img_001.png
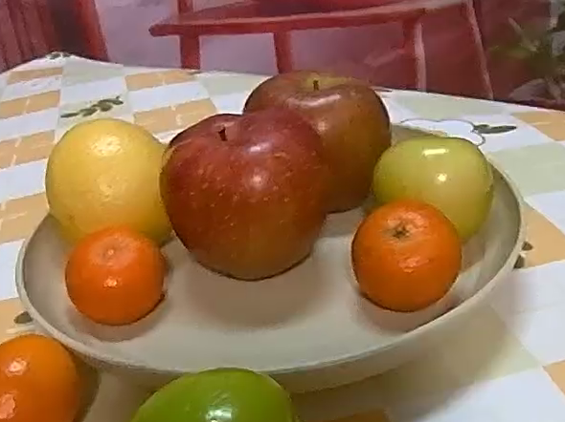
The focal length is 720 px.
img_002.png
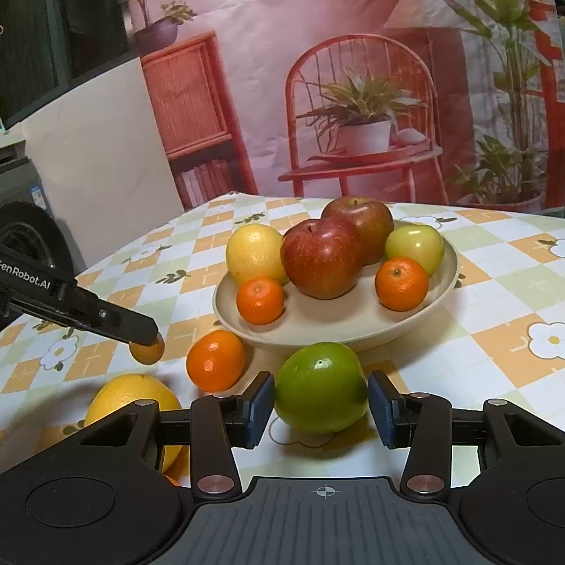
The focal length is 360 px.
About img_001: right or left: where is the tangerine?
right

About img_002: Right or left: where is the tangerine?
right

